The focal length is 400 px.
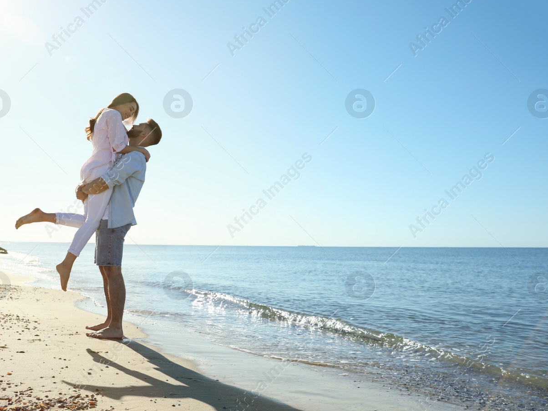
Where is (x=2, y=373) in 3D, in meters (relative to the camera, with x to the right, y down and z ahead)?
(-2.10, 1.30, 3.14)

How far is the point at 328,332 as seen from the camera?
8.48 m

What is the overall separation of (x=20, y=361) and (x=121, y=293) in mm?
1229

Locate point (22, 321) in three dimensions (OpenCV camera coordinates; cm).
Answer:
(-345, 159, 555)

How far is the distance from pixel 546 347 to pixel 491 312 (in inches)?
207

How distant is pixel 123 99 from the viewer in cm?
456

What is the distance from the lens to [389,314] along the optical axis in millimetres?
11254

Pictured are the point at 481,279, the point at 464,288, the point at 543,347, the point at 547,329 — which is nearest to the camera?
the point at 543,347

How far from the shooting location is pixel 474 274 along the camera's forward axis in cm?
3478

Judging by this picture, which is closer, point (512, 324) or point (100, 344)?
point (100, 344)

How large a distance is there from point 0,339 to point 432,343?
701 centimetres

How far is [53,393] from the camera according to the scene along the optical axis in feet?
9.35

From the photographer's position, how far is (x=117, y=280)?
459 cm

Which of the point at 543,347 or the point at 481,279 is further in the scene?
the point at 481,279

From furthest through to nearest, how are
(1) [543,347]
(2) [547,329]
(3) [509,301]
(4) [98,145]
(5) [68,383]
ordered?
(3) [509,301] > (2) [547,329] > (1) [543,347] > (4) [98,145] > (5) [68,383]

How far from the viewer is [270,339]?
734cm

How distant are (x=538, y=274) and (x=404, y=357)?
40.1 meters

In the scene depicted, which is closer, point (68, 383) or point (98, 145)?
point (68, 383)

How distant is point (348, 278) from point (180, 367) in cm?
2422

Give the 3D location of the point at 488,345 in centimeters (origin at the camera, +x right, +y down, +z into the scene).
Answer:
(421, 274, 807)

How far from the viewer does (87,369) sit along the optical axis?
3.53 m

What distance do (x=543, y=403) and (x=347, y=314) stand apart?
6223mm

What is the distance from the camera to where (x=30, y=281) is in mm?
13719
